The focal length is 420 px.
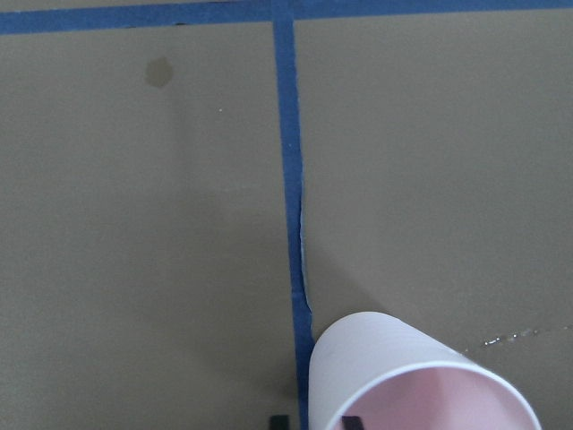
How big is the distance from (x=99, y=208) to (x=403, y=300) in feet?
0.52

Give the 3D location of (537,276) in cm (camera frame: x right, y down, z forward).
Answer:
(13.1, 3.1, 21.8)

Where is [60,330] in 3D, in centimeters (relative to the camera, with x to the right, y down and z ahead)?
(-11.1, 5.5, 20.4)

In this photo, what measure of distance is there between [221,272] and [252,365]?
0.164 ft

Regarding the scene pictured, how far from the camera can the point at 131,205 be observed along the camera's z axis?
0.20 meters

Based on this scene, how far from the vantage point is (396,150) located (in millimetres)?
207

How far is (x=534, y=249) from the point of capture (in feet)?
0.71

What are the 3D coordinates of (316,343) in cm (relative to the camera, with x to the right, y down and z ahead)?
(1.5, 6.4, 21.1)

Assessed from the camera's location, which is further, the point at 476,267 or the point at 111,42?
the point at 476,267

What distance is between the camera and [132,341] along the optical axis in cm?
20.7

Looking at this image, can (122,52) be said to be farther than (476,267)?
No

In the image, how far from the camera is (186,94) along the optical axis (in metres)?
0.20

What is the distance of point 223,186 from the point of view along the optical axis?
0.666 feet

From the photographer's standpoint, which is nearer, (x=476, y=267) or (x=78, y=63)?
(x=78, y=63)

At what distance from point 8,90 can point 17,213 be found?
5.7 cm

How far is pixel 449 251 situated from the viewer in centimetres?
21.3

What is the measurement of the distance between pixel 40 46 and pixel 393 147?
17.3 cm

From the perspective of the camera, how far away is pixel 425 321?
0.709 ft

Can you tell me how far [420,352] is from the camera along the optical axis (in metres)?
0.15

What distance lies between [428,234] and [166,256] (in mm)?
132

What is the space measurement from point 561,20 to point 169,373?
0.27 metres
